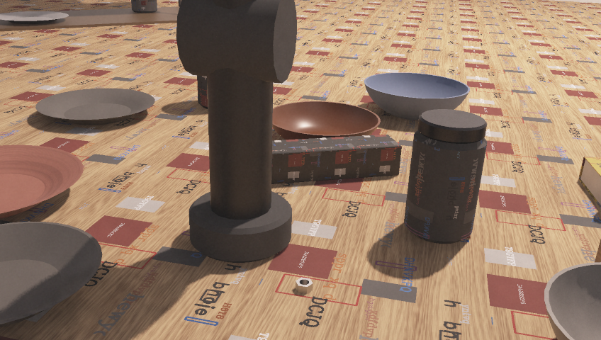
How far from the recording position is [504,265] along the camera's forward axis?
0.527 m

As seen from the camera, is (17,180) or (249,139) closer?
(249,139)

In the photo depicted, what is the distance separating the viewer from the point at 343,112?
2.842 ft

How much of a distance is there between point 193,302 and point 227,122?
0.150 meters

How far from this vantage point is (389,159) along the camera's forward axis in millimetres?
705

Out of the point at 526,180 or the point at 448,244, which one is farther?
the point at 526,180

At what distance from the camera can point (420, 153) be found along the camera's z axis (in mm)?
538

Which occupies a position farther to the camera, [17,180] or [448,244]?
[17,180]

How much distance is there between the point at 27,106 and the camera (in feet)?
3.048

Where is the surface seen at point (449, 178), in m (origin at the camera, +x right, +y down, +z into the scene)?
(0.137, 0.008, 0.529)

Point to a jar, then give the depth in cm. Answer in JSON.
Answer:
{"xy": [445, 175], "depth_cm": 52.8}

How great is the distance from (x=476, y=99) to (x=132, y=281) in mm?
777

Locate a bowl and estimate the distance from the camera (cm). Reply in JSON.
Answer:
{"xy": [417, 89], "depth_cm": 102.0}

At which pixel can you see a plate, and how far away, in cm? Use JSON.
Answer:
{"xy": [95, 105], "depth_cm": 93.2}

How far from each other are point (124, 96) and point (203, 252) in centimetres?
52.1

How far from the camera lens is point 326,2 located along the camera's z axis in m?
2.431

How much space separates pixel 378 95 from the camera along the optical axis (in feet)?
2.970

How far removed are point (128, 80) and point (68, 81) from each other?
11.0 cm

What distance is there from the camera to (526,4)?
2.623 meters

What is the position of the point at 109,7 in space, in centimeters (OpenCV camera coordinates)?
(-68.4, -58.2, 205.8)
